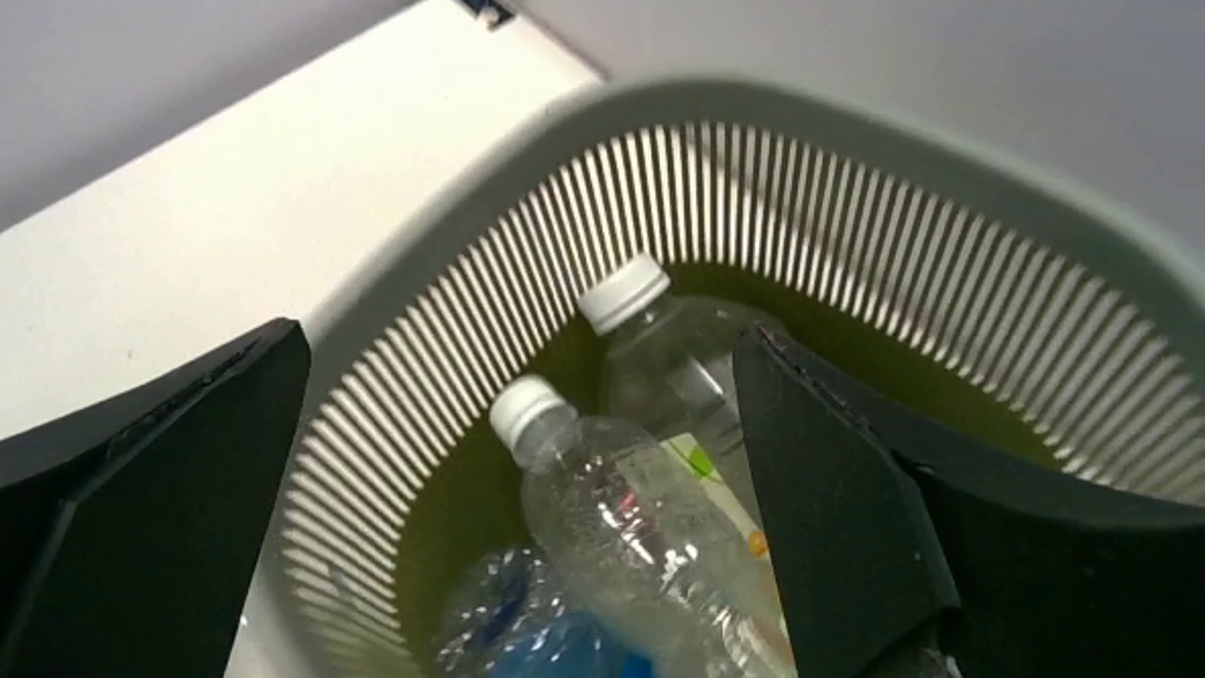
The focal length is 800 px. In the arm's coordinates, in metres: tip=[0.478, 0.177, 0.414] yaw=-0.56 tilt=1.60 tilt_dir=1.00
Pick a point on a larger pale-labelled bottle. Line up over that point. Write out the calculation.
Larger pale-labelled bottle: at (646, 552)
Spot straight below the gripper: (619, 640)
Gap right in the picture ≈ 0.013 m
Gap up in the picture ≈ 0.026 m
Picture right, in the arm's axes = (cos(yaw), sin(yaw)) = (cos(-0.56), sin(-0.56)) = (0.847, -0.531)
Picture up, in the arm's axes = (-sin(yaw), cos(yaw)) = (0.531, 0.847)
Move = gap right * picture right + gap up * picture up = 0.013 * (0.847, -0.531) + 0.026 * (0.531, 0.847) = (0.025, 0.015) m
Target = tip + move = (0.478, 0.177) + (0.025, 0.015) = (0.503, 0.192) m
Length of the move = sqrt(0.025^2 + 0.015^2) = 0.029 m
Lined up to begin with (within 0.02 m)? 0.029 >= 0.02, so no
